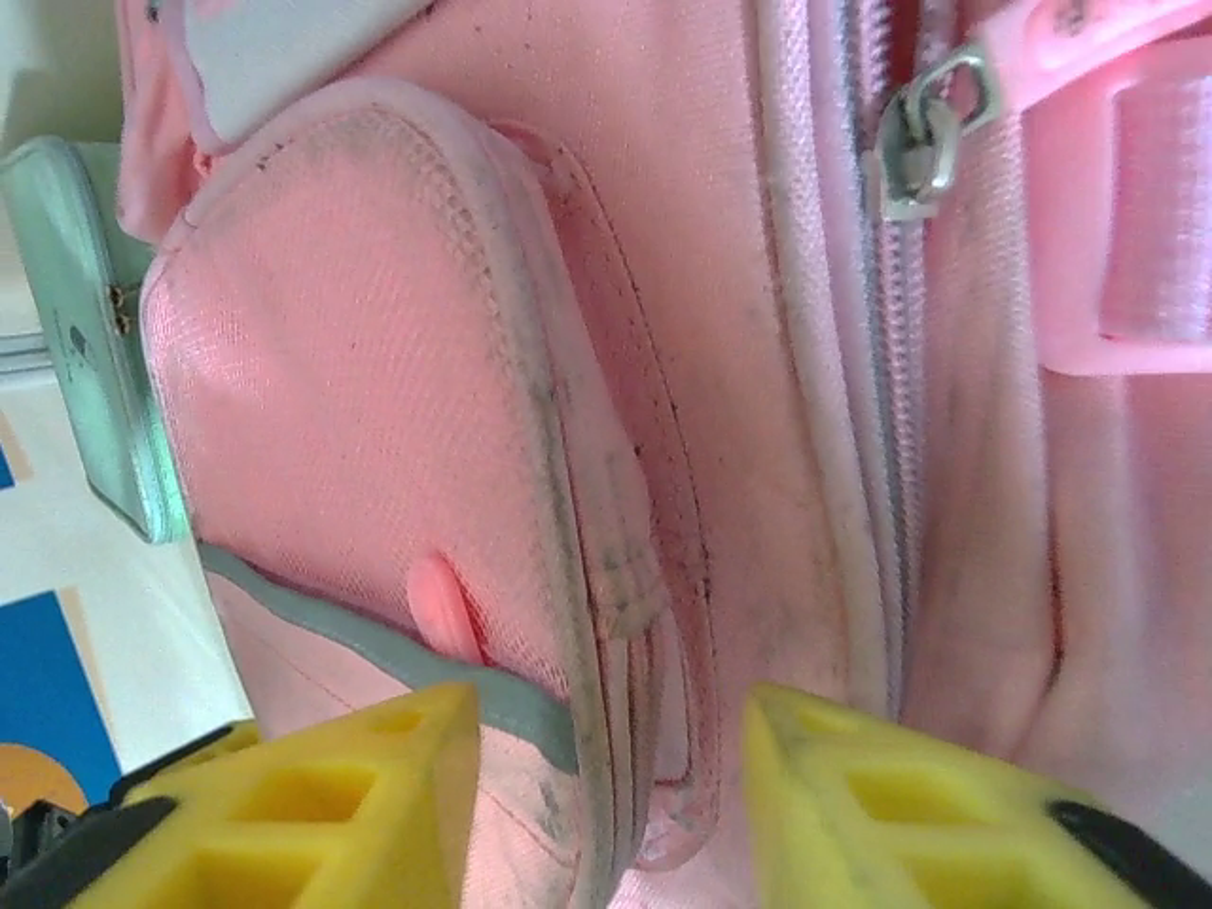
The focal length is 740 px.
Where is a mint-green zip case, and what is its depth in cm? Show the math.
Location: (86, 269)
Edges: (50, 138), (173, 540)
Size in the image = √((173 - 50)² + (540 - 138)²) = 420 px
Actual size ≈ 24.4 cm
Depth = focal length × actual size / size in the image = 740 × 24.4 / 420 = 43.0 cm
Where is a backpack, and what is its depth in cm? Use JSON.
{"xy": [591, 398], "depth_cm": 9.6}
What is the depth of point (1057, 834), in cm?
5.9
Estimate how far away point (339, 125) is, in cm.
10.7
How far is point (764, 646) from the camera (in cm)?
10.8
